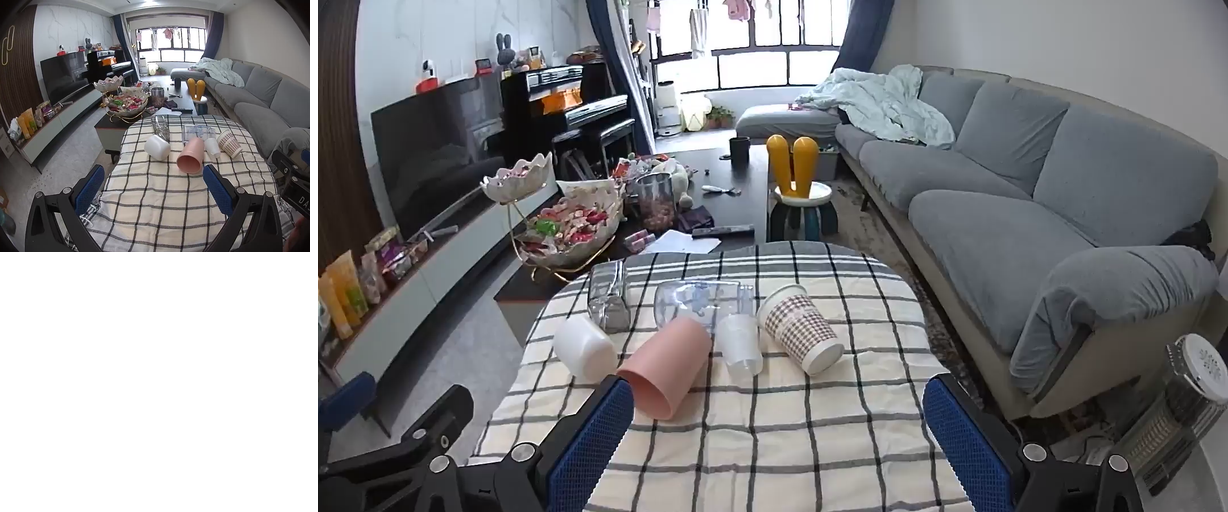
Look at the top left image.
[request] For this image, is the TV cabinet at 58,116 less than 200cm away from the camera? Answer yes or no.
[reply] Yes.
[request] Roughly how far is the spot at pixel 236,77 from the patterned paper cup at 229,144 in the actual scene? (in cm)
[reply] Somewhere around 198.9cm.
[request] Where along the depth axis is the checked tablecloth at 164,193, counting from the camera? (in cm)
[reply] Depth: 28.4cm.
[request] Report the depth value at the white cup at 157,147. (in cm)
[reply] Approximately 35.4cm.
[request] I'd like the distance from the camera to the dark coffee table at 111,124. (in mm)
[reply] Estimated at 745mm.
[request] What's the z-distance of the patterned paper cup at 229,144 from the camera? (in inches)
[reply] Its depth is about 13.6in.
